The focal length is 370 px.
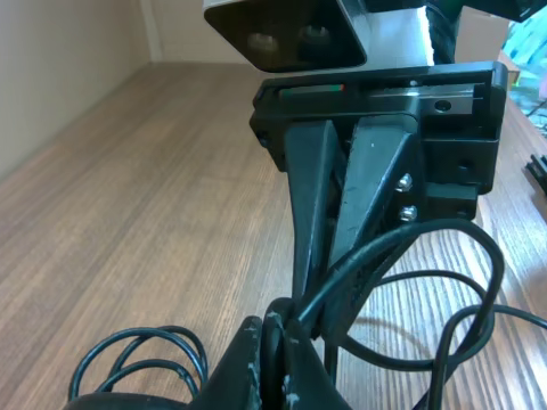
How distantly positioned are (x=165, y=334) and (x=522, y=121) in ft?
2.11

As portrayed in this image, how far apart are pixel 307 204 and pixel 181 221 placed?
0.33 m

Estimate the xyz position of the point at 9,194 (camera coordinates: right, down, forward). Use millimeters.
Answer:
(-356, -15, 496)

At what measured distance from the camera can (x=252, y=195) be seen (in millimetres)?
477

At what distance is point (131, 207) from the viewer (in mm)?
464

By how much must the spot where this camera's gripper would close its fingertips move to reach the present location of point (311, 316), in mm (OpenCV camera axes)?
(12, -1, 15)

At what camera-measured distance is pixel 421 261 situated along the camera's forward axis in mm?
379

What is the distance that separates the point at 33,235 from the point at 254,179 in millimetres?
275

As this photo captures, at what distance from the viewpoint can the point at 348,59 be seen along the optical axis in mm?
122

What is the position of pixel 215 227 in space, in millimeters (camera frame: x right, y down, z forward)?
(-67, 26, 430)

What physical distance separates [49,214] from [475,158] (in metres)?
0.48

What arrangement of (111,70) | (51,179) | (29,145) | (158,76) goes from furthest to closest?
(158,76) > (111,70) > (29,145) > (51,179)

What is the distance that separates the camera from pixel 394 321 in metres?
0.33

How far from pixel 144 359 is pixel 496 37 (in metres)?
0.87

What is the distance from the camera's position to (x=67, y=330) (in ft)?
1.08

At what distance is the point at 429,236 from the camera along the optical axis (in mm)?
406

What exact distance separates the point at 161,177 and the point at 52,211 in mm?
140

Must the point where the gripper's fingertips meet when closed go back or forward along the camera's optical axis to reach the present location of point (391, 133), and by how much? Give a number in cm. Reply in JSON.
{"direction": "forward", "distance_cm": 3.4}

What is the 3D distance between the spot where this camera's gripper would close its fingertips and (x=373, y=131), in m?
0.08

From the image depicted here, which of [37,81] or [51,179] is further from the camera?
[37,81]

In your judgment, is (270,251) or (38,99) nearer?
(270,251)

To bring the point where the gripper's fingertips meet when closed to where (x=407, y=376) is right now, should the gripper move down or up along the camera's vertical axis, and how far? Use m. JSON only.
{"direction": "down", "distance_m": 0.100}

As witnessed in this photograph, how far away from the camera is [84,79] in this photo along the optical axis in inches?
27.03

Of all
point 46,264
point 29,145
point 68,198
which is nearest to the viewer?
point 46,264

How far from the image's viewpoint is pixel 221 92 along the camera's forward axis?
0.74 meters

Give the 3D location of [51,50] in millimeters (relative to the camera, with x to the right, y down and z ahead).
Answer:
(-363, -253, 601)

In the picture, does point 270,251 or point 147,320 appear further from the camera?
point 270,251
